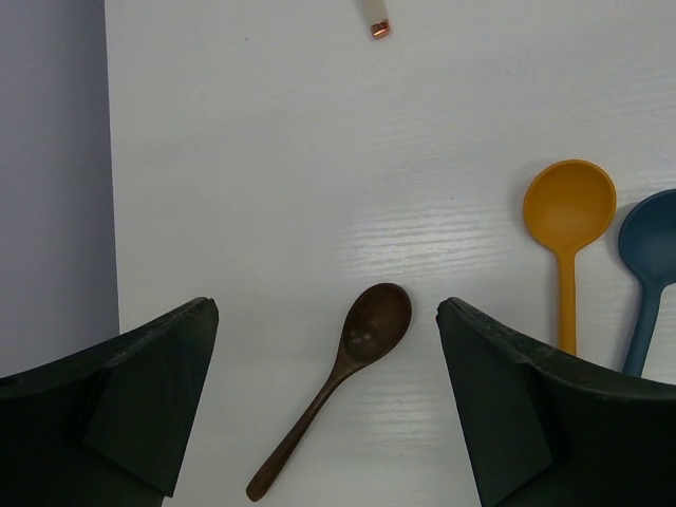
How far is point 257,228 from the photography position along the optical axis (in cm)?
26.4

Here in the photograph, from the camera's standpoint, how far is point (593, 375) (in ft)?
0.250

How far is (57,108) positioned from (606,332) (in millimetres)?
377

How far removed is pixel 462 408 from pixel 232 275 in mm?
181

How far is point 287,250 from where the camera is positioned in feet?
0.843

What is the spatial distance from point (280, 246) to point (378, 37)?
0.139 meters

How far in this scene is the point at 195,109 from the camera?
282 mm

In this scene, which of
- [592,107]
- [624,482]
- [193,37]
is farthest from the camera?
[193,37]

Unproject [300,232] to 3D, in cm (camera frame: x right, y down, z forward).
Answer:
(-2.5, -1.6, 25.5)

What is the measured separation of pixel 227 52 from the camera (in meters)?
0.277

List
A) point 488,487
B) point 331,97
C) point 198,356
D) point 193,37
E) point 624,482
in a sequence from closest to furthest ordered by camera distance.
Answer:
point 624,482
point 488,487
point 198,356
point 331,97
point 193,37

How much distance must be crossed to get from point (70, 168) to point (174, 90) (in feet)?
0.318

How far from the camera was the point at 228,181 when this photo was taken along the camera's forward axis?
272mm

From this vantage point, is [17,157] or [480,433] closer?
[480,433]

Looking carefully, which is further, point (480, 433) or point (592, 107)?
point (592, 107)

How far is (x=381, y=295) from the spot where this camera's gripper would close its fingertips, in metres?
0.077

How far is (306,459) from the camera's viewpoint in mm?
247

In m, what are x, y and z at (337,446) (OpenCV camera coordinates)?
(-0.002, 0.110, 0.242)

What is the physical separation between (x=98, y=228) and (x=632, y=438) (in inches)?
13.62

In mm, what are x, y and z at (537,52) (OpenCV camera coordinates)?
(105, -111, 219)

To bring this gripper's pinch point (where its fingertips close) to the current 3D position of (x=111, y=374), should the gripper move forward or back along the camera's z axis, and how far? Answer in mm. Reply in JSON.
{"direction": "back", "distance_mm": 65}

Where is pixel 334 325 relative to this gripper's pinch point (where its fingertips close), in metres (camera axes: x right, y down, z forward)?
(0.002, 0.023, 0.096)

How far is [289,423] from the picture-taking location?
251mm

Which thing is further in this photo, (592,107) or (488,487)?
(592,107)

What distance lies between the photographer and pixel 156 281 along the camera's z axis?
28.5cm

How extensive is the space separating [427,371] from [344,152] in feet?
0.445

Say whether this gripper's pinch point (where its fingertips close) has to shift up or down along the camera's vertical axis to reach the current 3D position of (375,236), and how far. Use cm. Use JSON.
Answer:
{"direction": "up", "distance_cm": 3.0}
